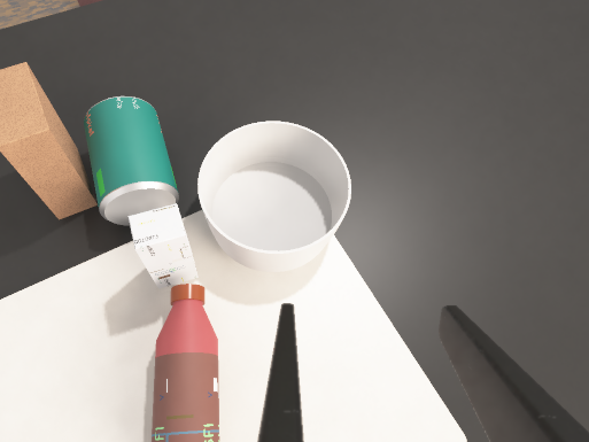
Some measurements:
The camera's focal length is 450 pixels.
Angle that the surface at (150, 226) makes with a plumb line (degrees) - 90°
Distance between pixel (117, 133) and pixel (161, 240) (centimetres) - 13.5 cm
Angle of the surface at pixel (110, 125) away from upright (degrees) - 79°
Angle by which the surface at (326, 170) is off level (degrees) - 84°
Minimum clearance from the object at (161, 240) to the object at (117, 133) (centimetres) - 4.1 cm
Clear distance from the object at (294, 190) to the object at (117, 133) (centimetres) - 2.3 cm
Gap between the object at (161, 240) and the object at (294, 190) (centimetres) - 2.1 cm
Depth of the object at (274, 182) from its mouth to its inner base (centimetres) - 6.0 cm
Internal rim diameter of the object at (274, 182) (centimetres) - 13.4 cm
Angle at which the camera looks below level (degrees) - 64°
